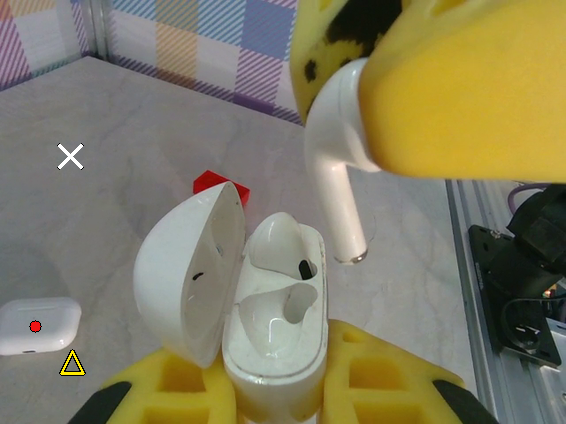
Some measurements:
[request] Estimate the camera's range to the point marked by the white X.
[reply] 0.449 meters
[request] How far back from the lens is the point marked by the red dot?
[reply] 0.268 meters
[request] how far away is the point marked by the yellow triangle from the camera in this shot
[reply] 0.273 meters
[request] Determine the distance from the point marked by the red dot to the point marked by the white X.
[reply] 0.257 meters
